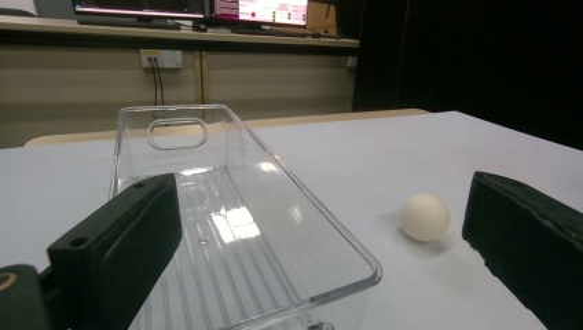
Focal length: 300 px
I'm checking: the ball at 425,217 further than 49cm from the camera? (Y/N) N.
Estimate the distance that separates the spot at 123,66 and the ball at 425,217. Best guess: 138.9cm.
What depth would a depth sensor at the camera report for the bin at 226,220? Its depth is about 25.2cm.
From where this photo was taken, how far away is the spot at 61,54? Around 115.2cm.
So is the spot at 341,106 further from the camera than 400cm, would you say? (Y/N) N.
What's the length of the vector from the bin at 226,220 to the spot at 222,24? Close to 166.0cm.
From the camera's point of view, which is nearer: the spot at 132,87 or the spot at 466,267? The spot at 466,267, by the look of it.
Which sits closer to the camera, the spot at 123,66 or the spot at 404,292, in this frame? Should be the spot at 404,292.
